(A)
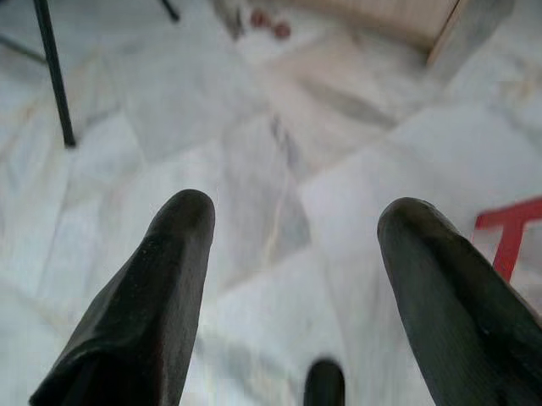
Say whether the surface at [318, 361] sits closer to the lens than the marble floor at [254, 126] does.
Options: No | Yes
Yes
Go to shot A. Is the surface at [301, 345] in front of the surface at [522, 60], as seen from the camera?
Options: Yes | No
Yes
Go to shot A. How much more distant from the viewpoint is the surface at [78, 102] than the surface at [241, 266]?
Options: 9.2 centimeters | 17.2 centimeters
17.2 centimeters
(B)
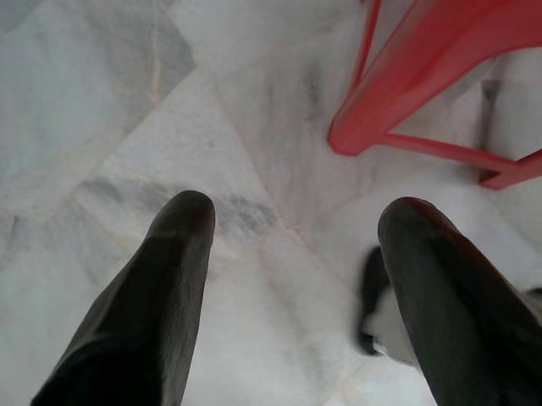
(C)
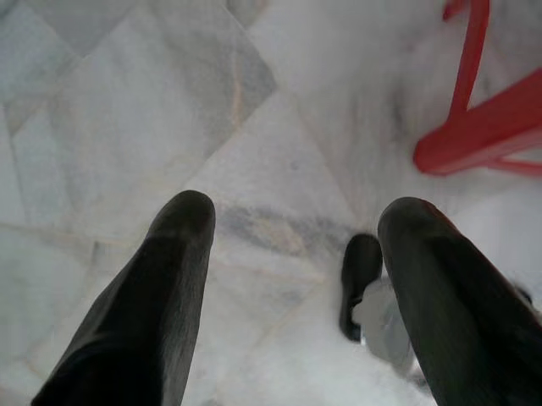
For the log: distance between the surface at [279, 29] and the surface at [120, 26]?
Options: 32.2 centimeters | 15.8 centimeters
32.2 centimeters
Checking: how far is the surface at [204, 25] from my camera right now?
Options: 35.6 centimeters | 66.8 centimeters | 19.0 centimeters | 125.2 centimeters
66.8 centimeters
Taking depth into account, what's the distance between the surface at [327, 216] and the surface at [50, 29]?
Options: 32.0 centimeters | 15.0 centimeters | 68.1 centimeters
68.1 centimeters
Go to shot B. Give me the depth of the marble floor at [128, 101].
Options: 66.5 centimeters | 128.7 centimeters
66.5 centimeters
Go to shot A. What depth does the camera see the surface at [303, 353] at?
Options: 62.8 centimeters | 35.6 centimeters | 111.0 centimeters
62.8 centimeters
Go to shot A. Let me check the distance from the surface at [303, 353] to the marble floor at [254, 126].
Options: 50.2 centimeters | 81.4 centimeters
50.2 centimeters
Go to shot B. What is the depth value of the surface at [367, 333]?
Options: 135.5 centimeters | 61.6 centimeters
61.6 centimeters
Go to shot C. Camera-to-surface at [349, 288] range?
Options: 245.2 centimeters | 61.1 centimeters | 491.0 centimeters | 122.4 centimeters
61.1 centimeters
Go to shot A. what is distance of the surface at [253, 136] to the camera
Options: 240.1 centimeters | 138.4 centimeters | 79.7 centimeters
79.7 centimeters
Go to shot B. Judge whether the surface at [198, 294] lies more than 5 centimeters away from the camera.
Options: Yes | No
Yes
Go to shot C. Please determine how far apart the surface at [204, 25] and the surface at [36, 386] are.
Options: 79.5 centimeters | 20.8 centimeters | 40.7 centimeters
79.5 centimeters
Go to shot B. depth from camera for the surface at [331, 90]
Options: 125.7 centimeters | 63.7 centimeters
63.7 centimeters
